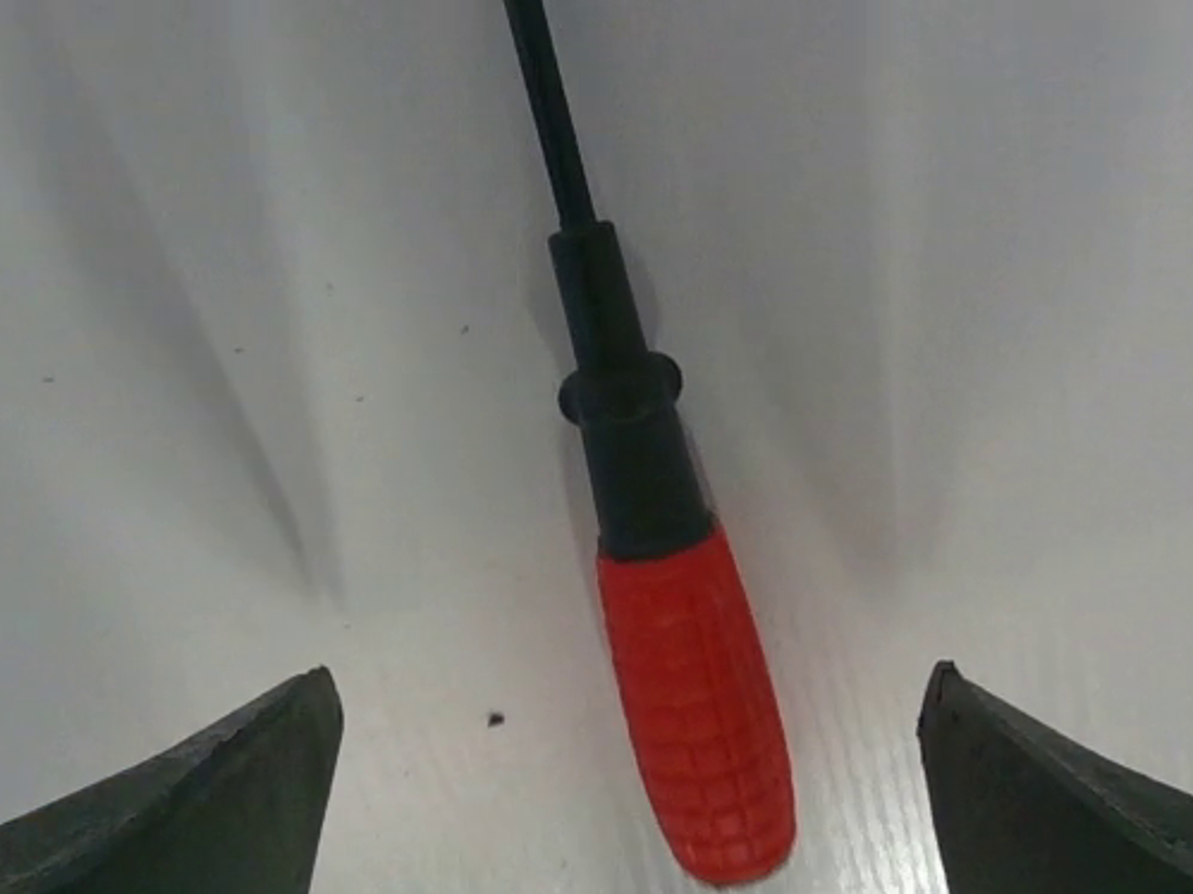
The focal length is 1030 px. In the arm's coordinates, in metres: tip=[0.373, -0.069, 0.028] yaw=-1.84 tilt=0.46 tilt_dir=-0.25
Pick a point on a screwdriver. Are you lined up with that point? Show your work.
Screwdriver: pixel (696, 699)
Spot straight below the gripper: (628, 690)
Offset right in the picture ≈ 0.009 m
Offset up in the picture ≈ 0.000 m
Picture right, in the arm's axes = (cos(yaw), sin(yaw)) = (cos(-1.84), sin(-1.84)) = (-0.266, -0.964)
Picture up, in the arm's axes = (-sin(yaw), cos(yaw)) = (0.964, -0.266)
Move = offset right × picture right + offset up × picture up = 0.009 × (-0.266, -0.964) + 0.000 × (0.964, -0.266) = (-0.002, -0.009) m
New position = tip + move = (0.373, -0.069) + (-0.002, -0.009) = (0.371, -0.078) m
Length of the move = √((-0.002)² + (-0.009)²) = 0.009 m
Lined up (within 0.02 m)? 0.009 < 0.02, so yes
